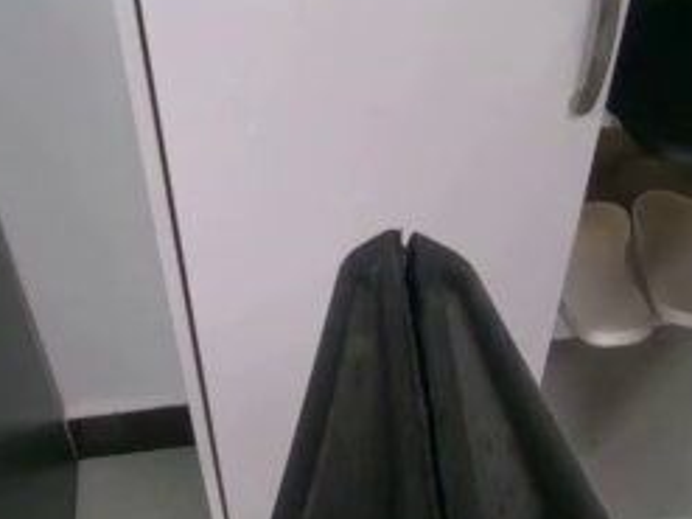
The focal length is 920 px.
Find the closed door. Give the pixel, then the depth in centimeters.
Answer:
(390, 40), 46.9 centimeters

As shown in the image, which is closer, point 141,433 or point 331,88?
point 331,88

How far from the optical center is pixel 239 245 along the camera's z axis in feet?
1.782

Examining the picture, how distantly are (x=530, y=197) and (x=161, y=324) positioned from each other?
0.552 meters

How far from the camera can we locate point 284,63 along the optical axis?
464 mm

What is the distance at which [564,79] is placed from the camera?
0.510m

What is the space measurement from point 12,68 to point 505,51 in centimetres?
46.1

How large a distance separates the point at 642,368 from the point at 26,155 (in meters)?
0.681

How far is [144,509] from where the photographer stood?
108.6 cm

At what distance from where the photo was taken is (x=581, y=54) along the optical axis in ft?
1.641

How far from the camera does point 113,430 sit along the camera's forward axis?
1.115 meters

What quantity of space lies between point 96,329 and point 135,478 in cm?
21.7

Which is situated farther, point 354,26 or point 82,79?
point 82,79

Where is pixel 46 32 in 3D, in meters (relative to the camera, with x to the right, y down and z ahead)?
(-0.242, -0.182, 0.755)

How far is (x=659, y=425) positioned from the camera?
0.983m

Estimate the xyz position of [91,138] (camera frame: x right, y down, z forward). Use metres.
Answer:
(-0.229, -0.107, 0.835)

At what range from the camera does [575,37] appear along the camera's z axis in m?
0.492

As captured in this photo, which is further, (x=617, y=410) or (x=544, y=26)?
(x=617, y=410)
